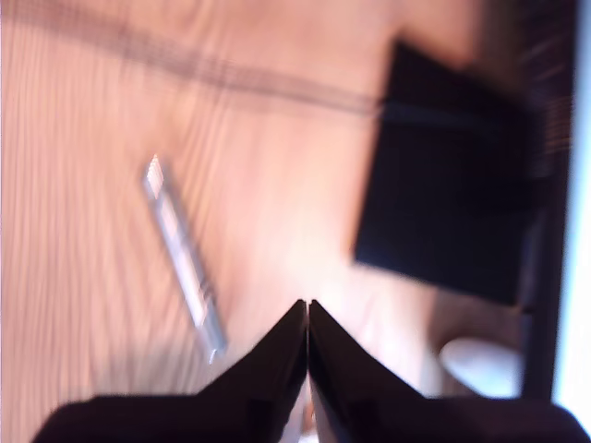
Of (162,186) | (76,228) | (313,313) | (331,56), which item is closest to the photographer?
(313,313)

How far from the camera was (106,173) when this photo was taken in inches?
8.71

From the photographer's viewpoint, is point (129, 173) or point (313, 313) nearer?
point (313, 313)

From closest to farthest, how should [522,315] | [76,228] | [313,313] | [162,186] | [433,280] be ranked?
[313,313] → [76,228] → [162,186] → [433,280] → [522,315]

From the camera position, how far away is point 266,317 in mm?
264

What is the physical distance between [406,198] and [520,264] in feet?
0.466

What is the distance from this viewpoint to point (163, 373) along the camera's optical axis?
233 millimetres

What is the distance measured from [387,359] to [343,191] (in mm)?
129

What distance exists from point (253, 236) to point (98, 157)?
0.315 feet

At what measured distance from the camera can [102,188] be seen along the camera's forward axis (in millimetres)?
220

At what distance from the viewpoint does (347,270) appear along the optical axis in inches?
11.58

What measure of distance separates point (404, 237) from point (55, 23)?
0.823 feet

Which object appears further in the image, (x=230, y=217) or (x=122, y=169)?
(x=230, y=217)

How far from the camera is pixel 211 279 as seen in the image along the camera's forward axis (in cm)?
24.7

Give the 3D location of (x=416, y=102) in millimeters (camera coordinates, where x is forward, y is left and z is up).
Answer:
(322, -88, 91)

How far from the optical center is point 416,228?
1.043 ft

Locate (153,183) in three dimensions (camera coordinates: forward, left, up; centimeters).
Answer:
(23.2, 8.1, 2.1)

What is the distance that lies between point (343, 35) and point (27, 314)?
0.257 metres

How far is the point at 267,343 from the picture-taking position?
99 millimetres

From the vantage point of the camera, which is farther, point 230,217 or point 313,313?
point 230,217

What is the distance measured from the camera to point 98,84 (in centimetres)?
22.1

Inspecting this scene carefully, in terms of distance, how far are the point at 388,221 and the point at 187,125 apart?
0.503 feet

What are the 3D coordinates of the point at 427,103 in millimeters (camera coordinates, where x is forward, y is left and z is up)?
(326, -98, 91)
